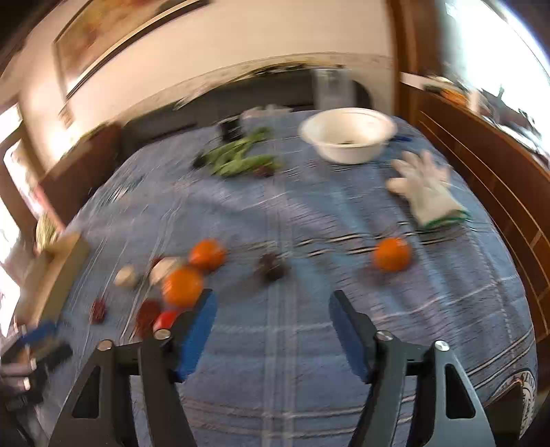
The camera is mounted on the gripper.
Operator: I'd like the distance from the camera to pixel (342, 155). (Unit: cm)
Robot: About 26.9cm
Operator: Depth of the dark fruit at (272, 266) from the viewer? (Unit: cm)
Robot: About 17.5cm
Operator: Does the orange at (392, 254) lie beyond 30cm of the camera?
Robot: No
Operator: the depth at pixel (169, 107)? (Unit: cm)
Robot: About 113.9cm
